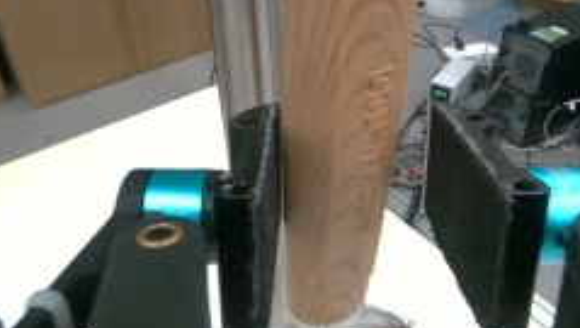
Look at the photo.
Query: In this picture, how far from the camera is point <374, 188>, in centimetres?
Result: Maybe 9.4 centimetres.
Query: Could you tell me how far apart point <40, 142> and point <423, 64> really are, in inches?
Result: They're about 57.9 inches apart.
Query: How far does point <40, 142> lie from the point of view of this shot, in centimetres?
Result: Close to 174.0 centimetres.
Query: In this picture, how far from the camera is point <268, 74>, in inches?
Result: It's about 5.6 inches away.
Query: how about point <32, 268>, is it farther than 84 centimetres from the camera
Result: No
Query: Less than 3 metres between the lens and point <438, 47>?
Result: Yes
